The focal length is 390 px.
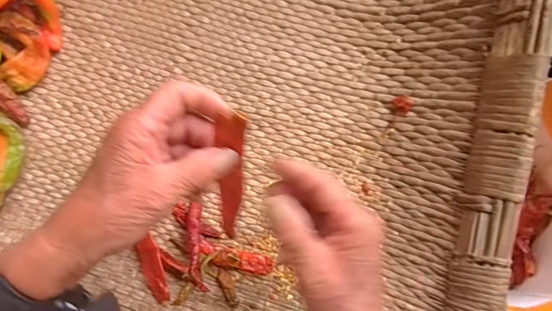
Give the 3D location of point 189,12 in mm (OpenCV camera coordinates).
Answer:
(-92, -149, 407)

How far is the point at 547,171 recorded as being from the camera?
1.845ft

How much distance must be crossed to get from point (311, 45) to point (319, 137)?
0.100m

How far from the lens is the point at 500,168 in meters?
0.335

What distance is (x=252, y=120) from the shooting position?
0.391 meters

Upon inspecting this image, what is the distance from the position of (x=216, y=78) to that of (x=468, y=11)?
24.4 centimetres

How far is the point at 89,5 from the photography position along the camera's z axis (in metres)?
0.397

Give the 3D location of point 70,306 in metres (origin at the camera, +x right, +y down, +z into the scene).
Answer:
(-0.130, 0.096, 0.231)

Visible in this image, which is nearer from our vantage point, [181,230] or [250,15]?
[181,230]

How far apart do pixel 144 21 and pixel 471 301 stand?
0.396 metres

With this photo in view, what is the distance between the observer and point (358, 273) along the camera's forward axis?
0.787 feet

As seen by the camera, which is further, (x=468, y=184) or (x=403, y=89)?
(x=403, y=89)

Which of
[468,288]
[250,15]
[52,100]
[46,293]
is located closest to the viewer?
[46,293]

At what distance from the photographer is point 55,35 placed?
1.233 feet

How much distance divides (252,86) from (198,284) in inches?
7.82

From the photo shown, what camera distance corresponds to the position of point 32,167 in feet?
1.148

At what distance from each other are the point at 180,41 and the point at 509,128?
1.004 feet

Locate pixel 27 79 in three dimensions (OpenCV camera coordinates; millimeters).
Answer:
(-241, -74, 357)

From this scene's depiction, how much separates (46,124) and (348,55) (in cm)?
31.5

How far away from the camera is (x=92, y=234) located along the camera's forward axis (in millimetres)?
203

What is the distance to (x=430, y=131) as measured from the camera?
383 millimetres

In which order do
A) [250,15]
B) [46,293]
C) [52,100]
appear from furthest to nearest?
[250,15] > [52,100] > [46,293]
